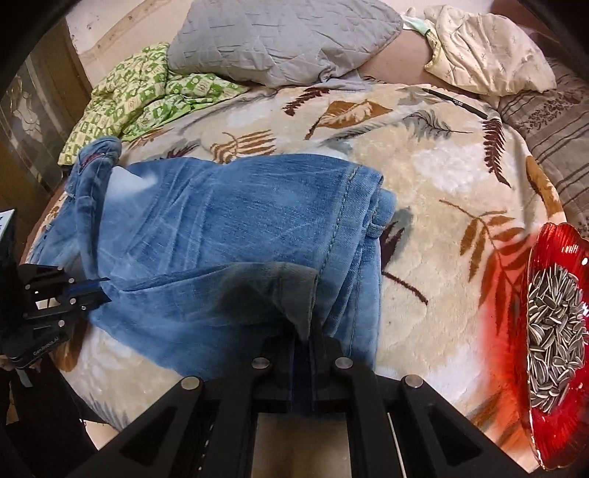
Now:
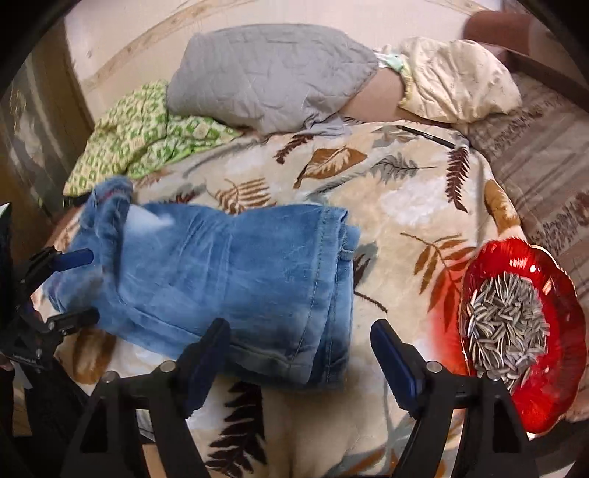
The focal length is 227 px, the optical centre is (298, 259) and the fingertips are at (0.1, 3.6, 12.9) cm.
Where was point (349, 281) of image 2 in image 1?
[376, 265]
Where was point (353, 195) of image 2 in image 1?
[383, 146]
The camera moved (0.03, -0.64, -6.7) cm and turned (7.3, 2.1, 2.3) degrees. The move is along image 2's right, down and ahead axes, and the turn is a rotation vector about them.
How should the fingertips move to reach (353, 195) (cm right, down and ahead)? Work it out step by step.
Match in image 1: (383, 146)
Lens distortion: too large to triangulate
Depth by eye: about 26.6 cm
Right of the camera: about 6.8 cm
Down from the camera: about -7.9 cm
From the fingertips = (right, down, depth) - fingertips = (6.8, -7.9, 26.6) - (0.1, 3.6, 12.9) = (6.7, -11.5, 13.7) cm
Is that point where the fingertips would close? no
